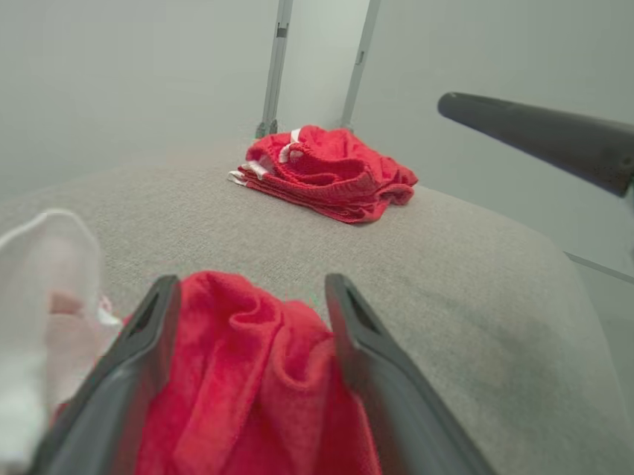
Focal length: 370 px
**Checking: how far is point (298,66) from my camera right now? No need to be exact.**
1.22m.

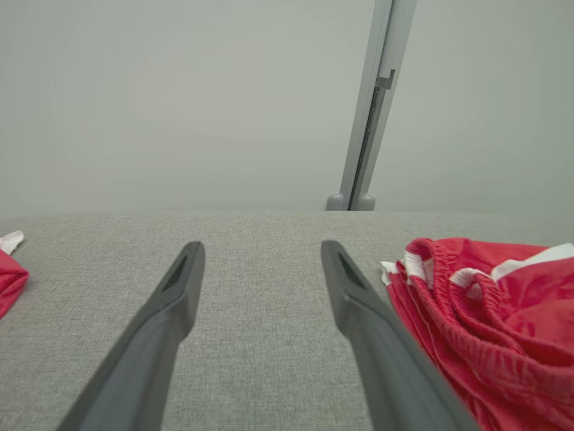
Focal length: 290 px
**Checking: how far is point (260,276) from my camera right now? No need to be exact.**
0.24m.

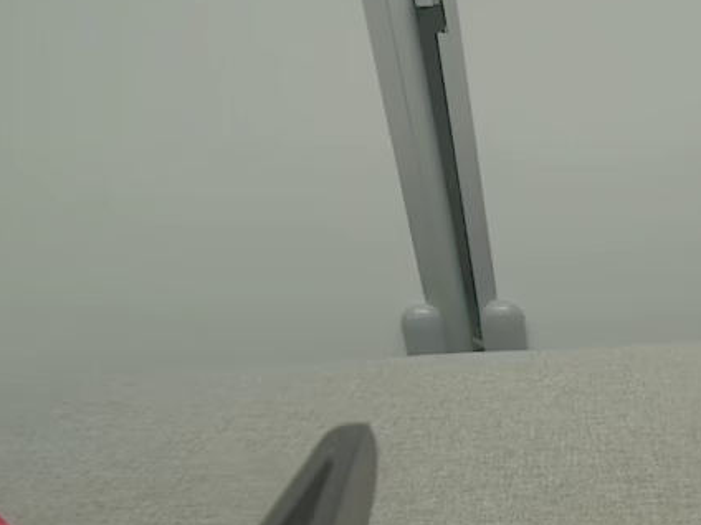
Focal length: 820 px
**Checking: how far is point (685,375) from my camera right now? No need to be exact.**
0.35m.

